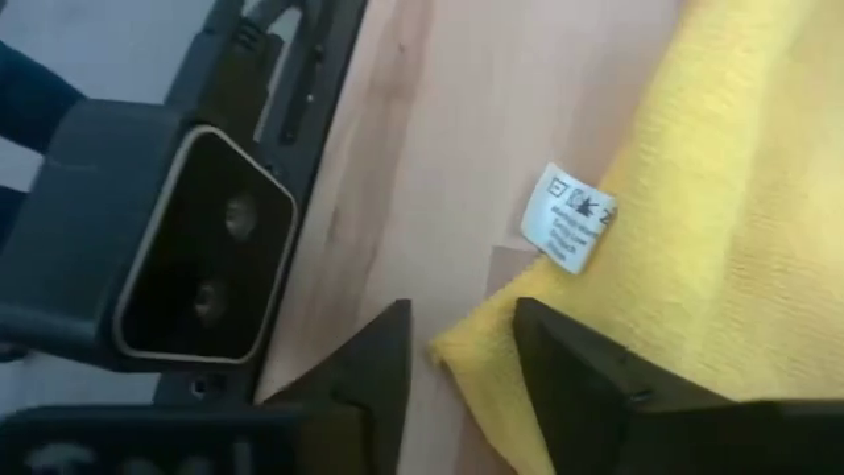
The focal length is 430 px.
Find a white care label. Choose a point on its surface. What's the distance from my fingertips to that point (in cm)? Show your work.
Where the fingertips would meet: pixel (465, 312), depth ≈ 10.9 cm
White care label: pixel (569, 217), depth ≈ 10.3 cm
Ahead = object depth - fingertip depth = 10.3 - 10.9 = -0.6 cm
Right of the fingertips ≈ 2.4 cm
Down from the fingertips ≈ -2.4 cm
Distance = √(ahead² + right² + down²) = √((-0.6)² + 2.4² + (-2.4)²) = 3.4 cm
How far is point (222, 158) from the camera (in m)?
0.074
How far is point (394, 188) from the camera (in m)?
0.112
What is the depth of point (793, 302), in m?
0.094
